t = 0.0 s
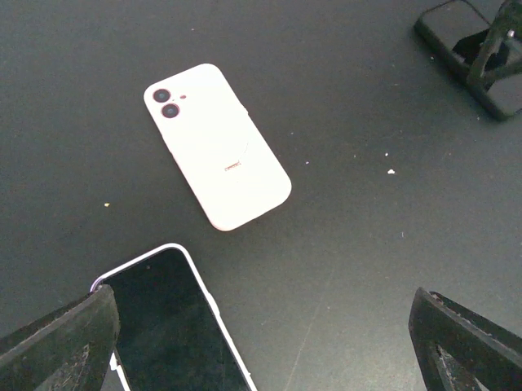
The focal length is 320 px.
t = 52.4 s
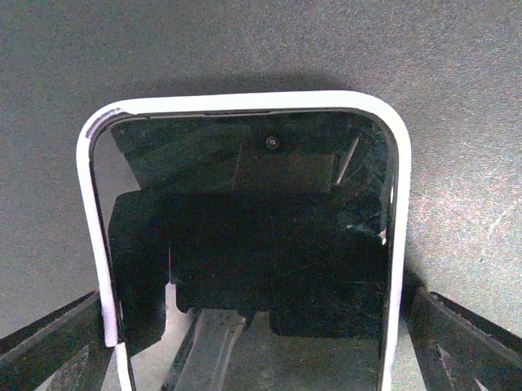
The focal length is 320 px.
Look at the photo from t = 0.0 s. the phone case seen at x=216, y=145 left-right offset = Left: 0.043 m
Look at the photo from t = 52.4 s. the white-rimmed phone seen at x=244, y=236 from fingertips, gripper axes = Left: 0.005 m / up: 0.026 m / back: 0.001 m
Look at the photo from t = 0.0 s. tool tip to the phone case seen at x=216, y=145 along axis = 0.197 m
